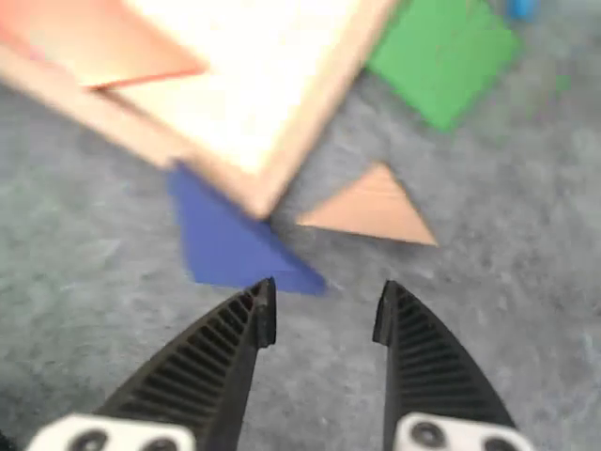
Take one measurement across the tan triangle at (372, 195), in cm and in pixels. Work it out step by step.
Physical span ≈ 2.4 cm
Opposite edges: (366, 235), (378, 163)
Span in the image = √((378 - 366)² + (235 - 163)²) = 73 px
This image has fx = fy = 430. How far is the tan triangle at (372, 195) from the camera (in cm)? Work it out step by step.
Distance = focal length × physical span / span in the image = 430 × 2.4 / 73 = 14.1 cm
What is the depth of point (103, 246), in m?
0.154
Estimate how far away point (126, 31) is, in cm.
12.8
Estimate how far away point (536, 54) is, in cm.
13.8
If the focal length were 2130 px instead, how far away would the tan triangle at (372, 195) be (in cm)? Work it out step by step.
Distance = focal length × physical span / span in the image = 2130 × 2.4 / 73 = 70.0 cm
